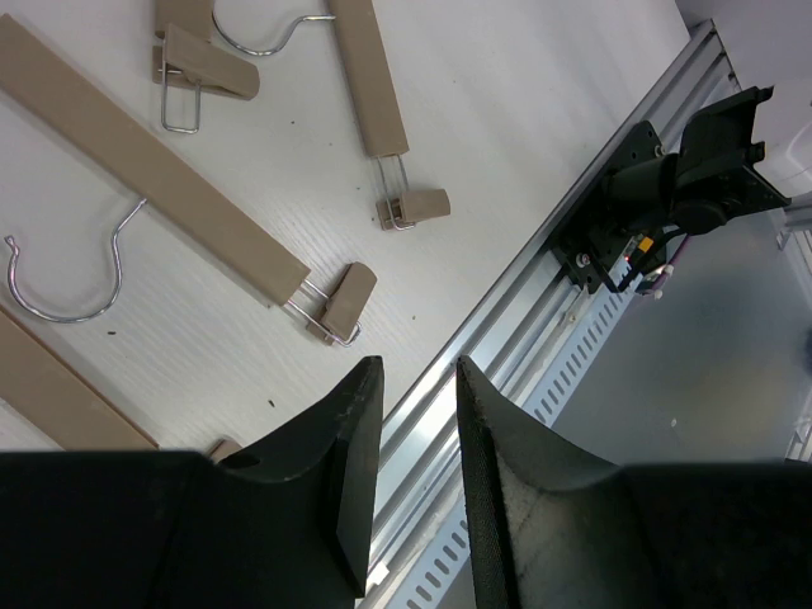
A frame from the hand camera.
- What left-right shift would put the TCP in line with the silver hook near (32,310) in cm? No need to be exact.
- 18 cm left or so.
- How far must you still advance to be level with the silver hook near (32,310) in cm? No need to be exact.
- Something like 7 cm.
